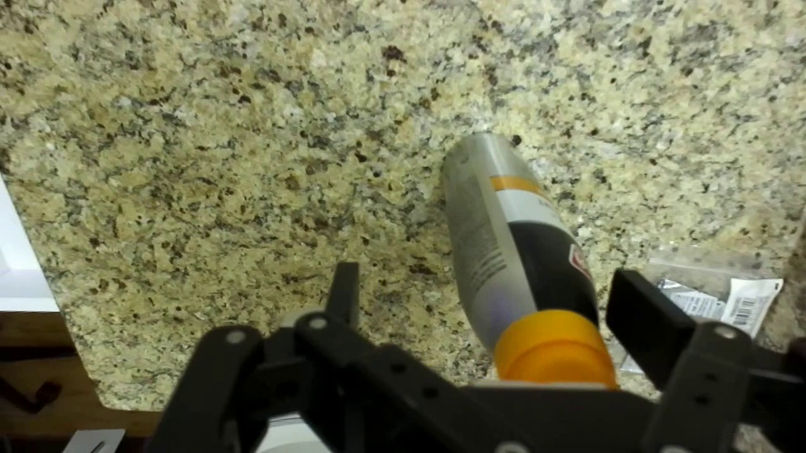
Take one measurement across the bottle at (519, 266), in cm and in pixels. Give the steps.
True size ≈ 5.0 cm
Edge pixels: (456, 282), (582, 252)
Apparent size = √((582 - 456)² + (282 - 252)²) = 130 px
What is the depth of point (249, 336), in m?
0.107
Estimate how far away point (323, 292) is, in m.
0.349
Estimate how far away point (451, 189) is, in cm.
24.8
